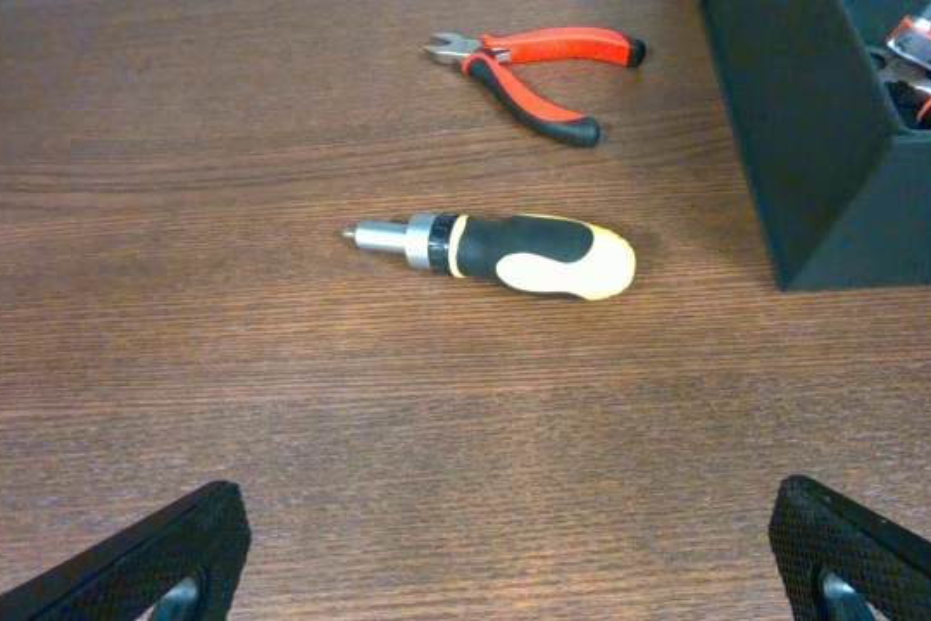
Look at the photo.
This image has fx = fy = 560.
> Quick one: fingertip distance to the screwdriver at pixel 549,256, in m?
roughly 0.115 m
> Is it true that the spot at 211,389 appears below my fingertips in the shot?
no
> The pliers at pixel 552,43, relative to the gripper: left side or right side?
right
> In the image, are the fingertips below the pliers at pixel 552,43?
yes
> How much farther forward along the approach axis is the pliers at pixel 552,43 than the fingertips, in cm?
roughly 24.0 cm
